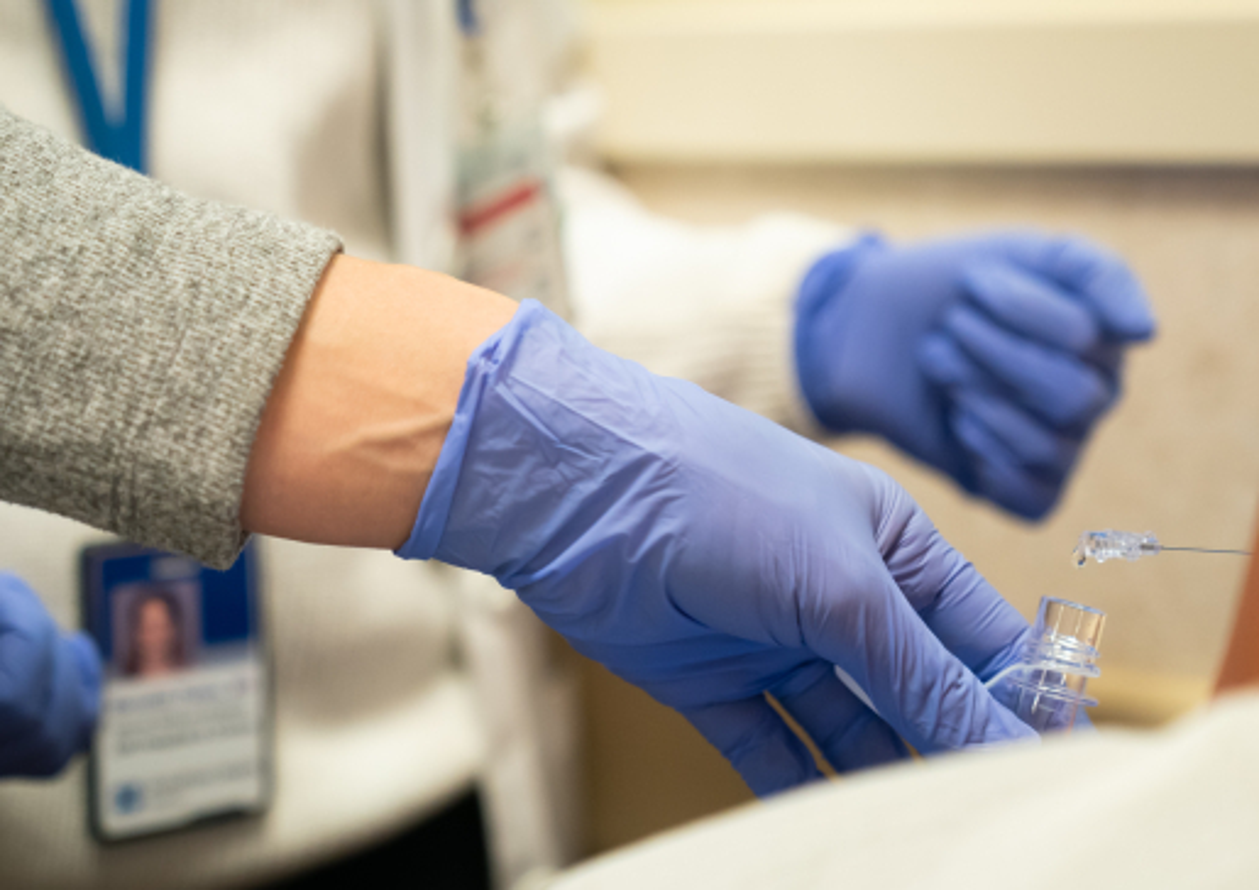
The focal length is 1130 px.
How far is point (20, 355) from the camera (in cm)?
27.2
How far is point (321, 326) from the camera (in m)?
0.288
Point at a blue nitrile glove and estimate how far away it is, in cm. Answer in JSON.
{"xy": [712, 556], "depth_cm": 29.0}
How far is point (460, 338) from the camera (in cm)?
29.5
